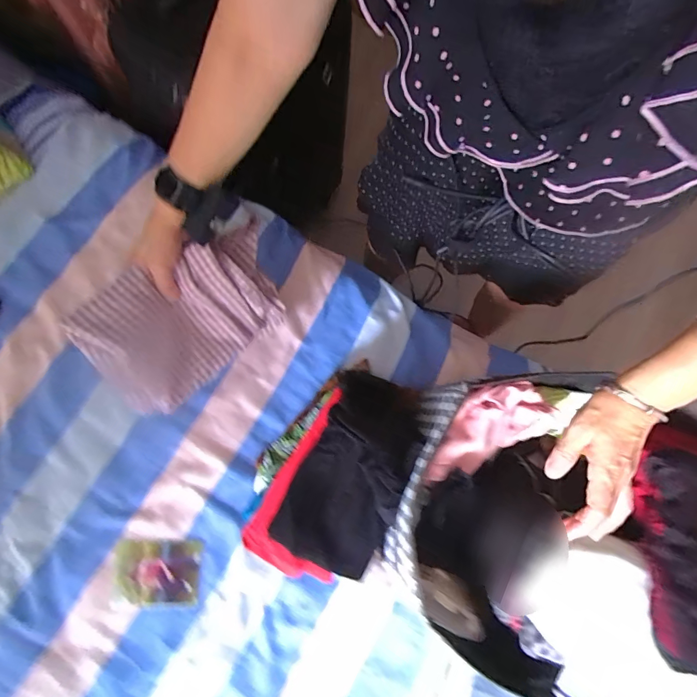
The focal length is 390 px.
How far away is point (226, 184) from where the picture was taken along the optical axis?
0.446 meters

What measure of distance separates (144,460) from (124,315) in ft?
0.862

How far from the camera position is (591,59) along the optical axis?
0.642 ft

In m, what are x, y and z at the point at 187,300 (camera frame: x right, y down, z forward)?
(-0.216, -0.065, 0.524)

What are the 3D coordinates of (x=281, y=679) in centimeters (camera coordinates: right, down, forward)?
(-9.7, 48.0, 56.6)

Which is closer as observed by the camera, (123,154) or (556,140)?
(556,140)

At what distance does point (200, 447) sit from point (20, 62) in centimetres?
97.0

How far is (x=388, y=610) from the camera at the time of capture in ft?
1.911

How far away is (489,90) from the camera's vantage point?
0.242m

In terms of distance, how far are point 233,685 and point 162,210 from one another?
2.179ft

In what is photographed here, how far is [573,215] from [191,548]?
2.170ft

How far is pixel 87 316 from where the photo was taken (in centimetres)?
47.0

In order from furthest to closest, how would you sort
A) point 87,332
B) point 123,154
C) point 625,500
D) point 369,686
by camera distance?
point 123,154, point 369,686, point 87,332, point 625,500

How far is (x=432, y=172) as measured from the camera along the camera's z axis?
0.532m

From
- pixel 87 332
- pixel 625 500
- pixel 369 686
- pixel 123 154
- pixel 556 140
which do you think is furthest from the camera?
pixel 123 154

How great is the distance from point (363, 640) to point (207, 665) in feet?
0.747

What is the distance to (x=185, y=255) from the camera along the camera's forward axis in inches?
19.69

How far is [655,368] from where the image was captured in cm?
35.0

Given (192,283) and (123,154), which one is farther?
(123,154)

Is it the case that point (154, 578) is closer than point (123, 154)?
Yes

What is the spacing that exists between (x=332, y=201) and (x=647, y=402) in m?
1.018

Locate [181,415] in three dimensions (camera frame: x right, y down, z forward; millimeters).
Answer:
(-260, 104, 605)

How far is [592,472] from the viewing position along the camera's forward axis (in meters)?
0.373
